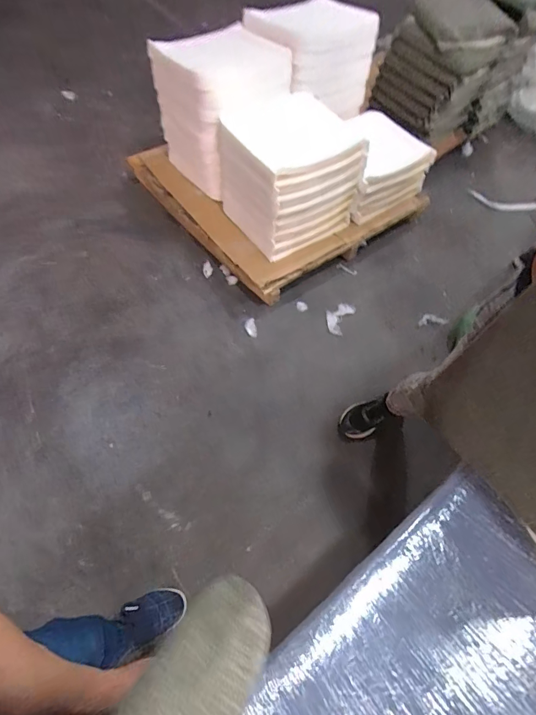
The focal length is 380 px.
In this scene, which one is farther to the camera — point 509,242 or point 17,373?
point 509,242

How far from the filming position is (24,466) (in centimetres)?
126.1

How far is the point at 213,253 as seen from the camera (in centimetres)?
176.0

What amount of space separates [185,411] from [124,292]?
0.630 m

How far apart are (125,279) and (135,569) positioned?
115.8 cm

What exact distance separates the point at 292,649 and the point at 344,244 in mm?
1538

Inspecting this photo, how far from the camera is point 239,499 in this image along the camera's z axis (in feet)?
4.044

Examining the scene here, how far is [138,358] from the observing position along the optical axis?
4.722ft

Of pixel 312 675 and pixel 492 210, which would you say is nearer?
pixel 312 675

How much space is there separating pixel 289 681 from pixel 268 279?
128.5 centimetres

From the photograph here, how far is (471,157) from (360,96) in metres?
0.976

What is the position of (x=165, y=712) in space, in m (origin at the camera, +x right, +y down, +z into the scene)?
(-0.055, 0.191, 0.205)

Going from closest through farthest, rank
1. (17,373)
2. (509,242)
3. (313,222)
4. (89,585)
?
(89,585) → (17,373) → (313,222) → (509,242)

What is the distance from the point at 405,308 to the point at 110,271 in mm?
1334

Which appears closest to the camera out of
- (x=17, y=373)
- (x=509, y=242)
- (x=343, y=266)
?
(x=17, y=373)

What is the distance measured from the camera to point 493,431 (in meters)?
0.628

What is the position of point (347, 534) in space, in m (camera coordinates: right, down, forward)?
(0.243, 0.538, 1.158)

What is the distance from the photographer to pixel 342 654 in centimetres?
54.7

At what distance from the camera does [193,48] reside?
1362mm

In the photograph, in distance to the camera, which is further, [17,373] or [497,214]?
[497,214]

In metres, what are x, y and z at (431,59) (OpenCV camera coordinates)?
(0.756, -1.379, 1.759)

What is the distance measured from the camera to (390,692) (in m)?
0.515

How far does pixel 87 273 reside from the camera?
1683mm
